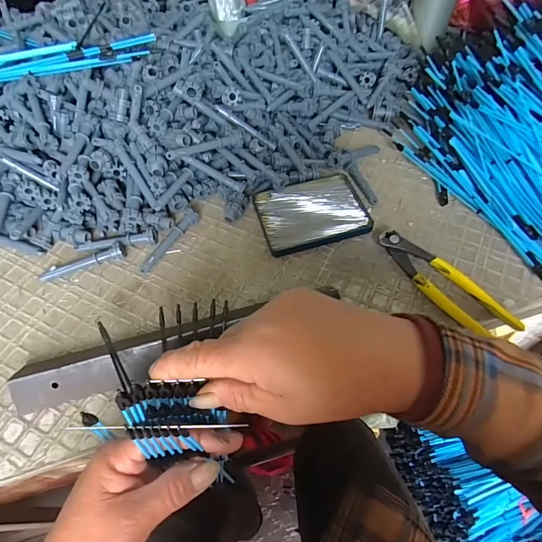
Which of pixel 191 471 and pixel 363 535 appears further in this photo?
pixel 363 535

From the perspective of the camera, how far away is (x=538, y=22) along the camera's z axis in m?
0.416

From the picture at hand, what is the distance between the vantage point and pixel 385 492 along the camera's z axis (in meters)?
0.483

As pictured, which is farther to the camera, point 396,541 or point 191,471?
point 396,541

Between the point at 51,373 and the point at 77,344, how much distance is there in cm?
4.4

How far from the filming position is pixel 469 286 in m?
0.387

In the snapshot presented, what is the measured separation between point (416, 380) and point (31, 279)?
415mm

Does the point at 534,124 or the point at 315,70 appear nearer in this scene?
the point at 534,124

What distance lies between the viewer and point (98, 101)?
47.1 centimetres

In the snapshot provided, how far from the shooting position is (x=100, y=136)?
47.2cm

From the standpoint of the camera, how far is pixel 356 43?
1.868 ft

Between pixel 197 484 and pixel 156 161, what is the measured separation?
34.6cm

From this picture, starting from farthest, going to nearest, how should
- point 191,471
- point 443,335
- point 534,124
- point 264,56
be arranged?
point 264,56 → point 534,124 → point 191,471 → point 443,335

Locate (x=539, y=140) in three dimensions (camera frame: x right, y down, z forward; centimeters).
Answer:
(30.8, -15.0, 42.5)

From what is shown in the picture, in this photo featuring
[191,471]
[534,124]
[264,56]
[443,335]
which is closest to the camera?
[443,335]

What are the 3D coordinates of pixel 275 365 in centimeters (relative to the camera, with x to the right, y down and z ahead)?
(0.2, 4.7, 18.5)

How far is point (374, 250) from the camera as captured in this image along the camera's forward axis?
432mm

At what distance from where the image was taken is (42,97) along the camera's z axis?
18.13 inches

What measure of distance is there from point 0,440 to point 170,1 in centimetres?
73.0

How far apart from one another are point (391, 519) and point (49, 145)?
2.017 feet

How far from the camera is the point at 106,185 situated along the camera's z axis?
442mm

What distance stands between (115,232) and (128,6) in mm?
411

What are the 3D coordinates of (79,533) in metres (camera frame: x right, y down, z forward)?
(-0.112, 0.153, 0.216)
